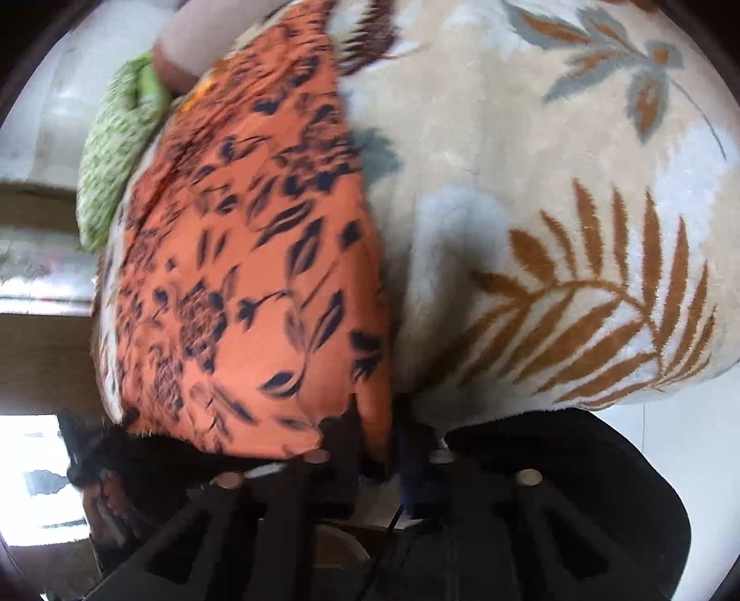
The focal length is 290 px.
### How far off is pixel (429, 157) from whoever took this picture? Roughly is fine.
11 cm

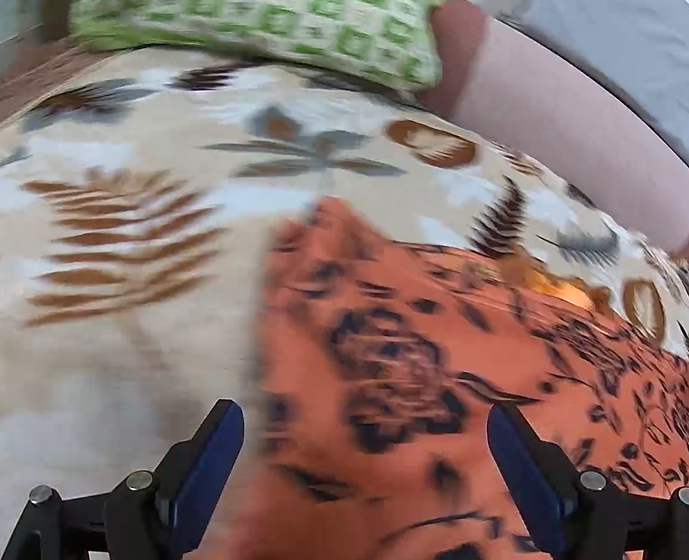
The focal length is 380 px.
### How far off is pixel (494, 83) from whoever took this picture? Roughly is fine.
53 cm

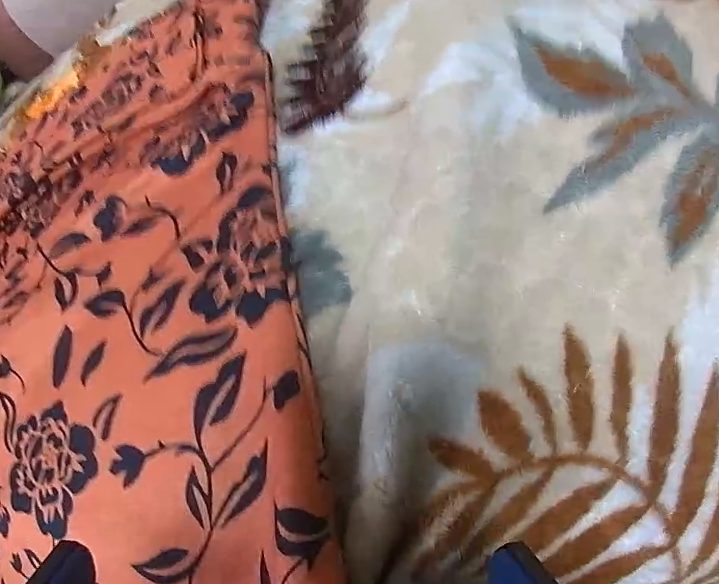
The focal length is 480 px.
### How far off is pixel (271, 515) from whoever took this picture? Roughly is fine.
15 cm

